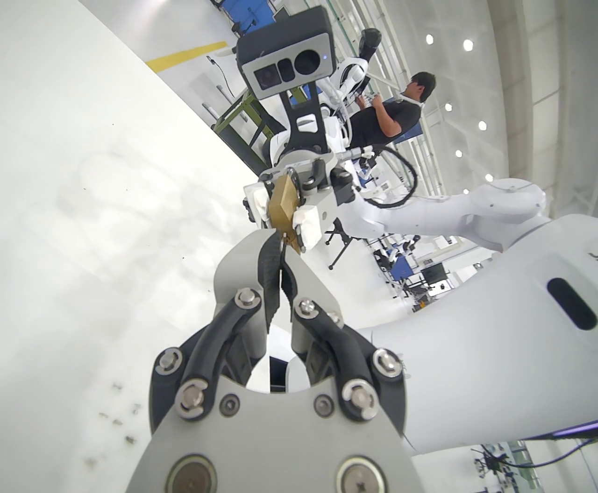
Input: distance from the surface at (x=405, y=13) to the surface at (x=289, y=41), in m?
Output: Approx. 6.045 m
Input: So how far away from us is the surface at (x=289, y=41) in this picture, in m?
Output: Approx. 0.136 m
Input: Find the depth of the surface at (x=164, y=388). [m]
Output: Approx. 0.064 m
